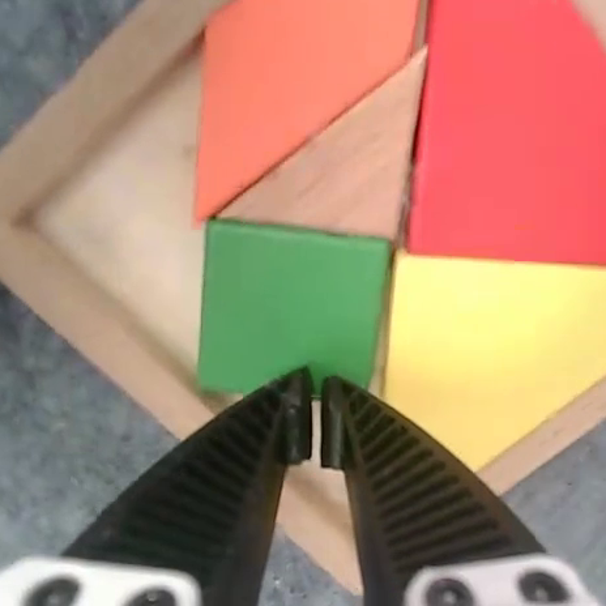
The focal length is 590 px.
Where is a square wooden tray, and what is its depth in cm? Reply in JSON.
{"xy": [7, 227], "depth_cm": 11.2}
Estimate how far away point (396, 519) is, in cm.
8.6
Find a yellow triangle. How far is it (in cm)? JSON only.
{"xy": [517, 345], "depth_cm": 12.0}
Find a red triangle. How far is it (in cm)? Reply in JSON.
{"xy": [543, 135], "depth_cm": 10.9}
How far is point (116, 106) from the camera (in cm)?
10.7
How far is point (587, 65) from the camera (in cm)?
10.6
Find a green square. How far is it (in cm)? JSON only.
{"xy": [295, 306], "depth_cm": 11.6}
